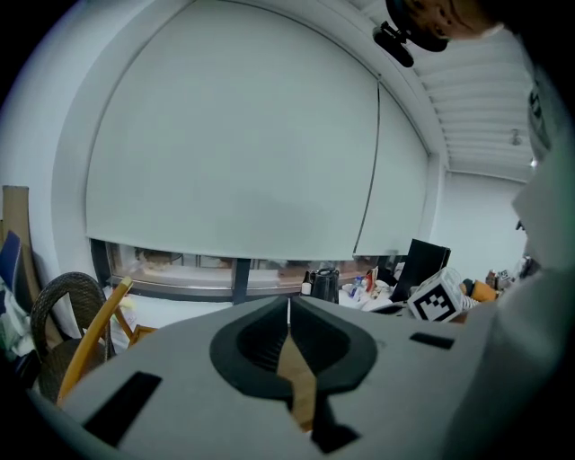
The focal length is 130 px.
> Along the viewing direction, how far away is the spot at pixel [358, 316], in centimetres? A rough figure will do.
6 centimetres
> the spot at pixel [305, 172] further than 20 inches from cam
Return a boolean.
true
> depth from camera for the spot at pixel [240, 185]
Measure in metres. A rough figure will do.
0.58 metres
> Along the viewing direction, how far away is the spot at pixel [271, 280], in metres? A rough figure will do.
1.09 metres
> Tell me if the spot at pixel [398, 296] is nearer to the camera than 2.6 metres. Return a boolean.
true
